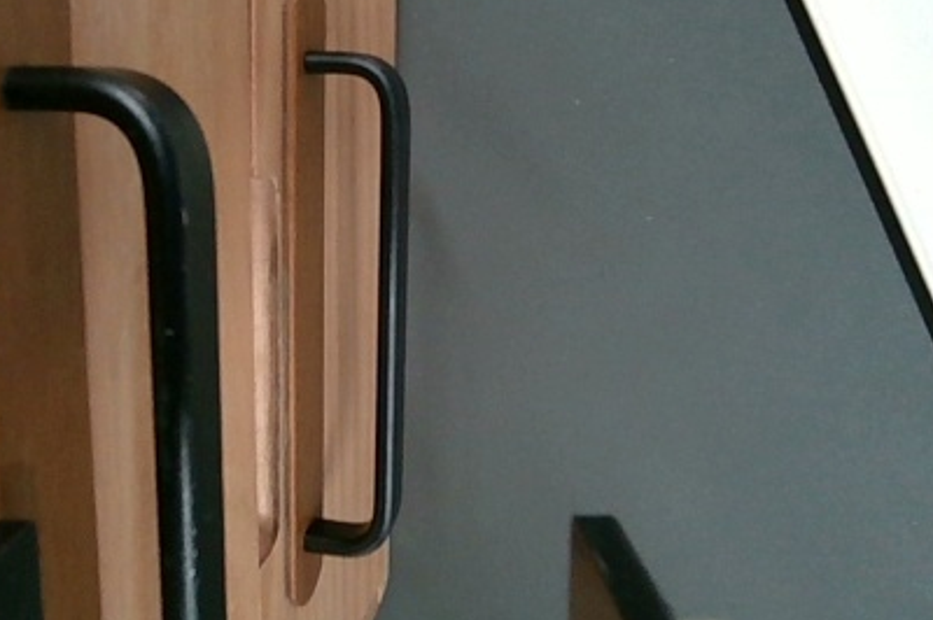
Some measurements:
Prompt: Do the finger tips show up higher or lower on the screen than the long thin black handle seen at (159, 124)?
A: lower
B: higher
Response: A

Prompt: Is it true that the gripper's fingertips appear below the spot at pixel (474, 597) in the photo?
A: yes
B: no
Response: B

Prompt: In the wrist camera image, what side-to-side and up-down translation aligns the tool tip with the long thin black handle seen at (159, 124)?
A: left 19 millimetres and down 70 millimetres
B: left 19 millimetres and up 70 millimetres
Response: B

